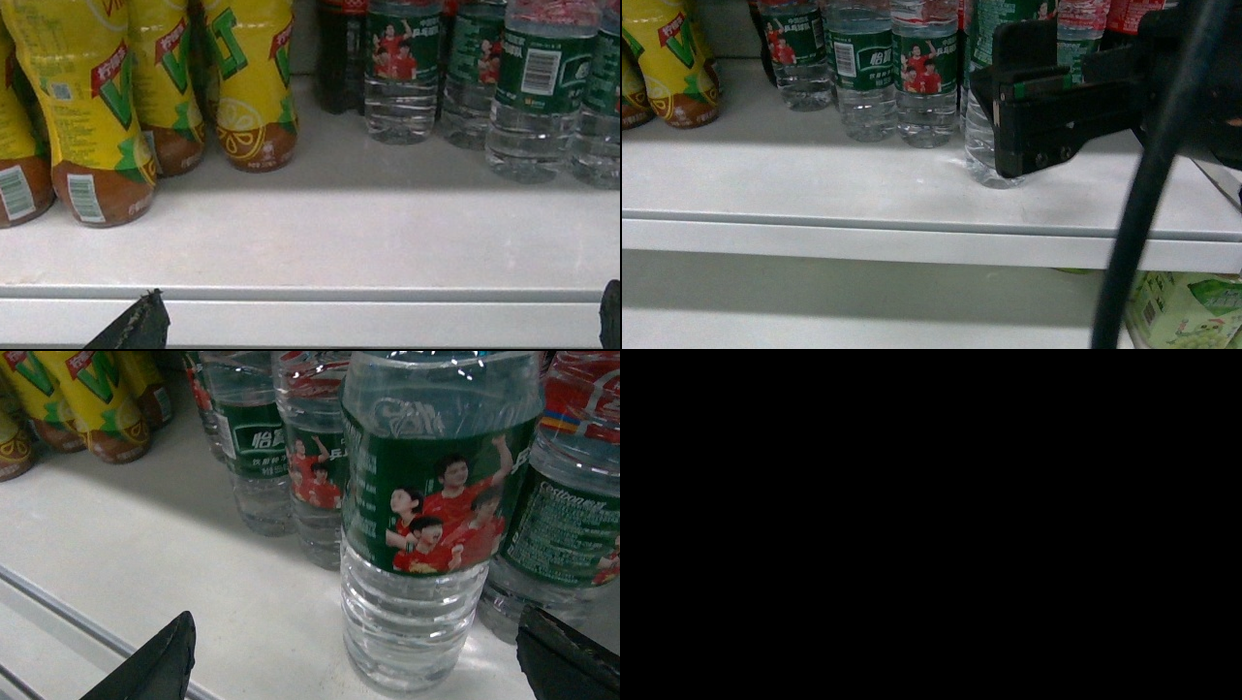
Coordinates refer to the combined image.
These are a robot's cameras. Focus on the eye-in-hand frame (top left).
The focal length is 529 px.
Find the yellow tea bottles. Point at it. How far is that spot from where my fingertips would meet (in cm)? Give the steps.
Where the fingertips would meet: pixel (377, 316), depth ≈ 10.0 cm
Yellow tea bottles: pixel (85, 66), depth ≈ 30.3 cm
Ahead = object depth - fingertip depth = 30.3 - 10.0 = 20.3 cm
Right of the fingertips ≈ -15.1 cm
Down from the fingertips ≈ -9.9 cm
Straight-line distance = sqrt(ahead^2 + right^2 + down^2) = sqrt(20.3^2 + (-15.1)^2 + (-9.9)^2) = 27.2 cm
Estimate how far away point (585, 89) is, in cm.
39.0
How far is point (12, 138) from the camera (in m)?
0.34
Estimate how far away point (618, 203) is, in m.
0.39
